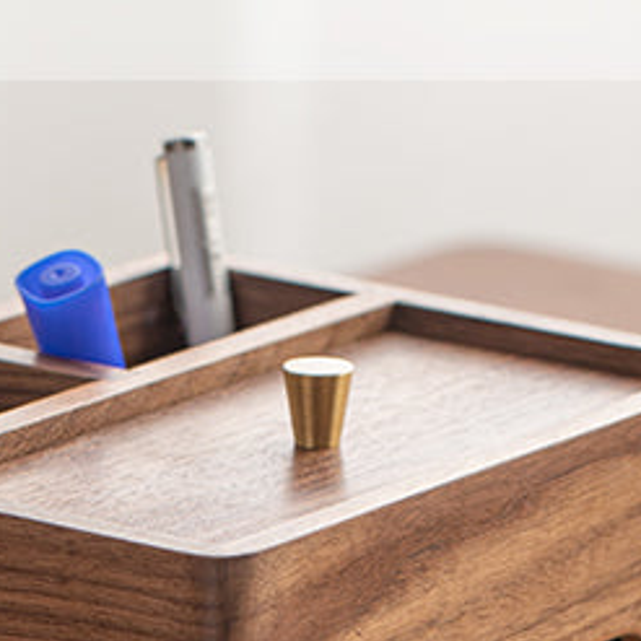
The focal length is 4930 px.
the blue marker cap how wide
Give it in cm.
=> 1.8
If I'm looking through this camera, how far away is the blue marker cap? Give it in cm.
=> 102.3
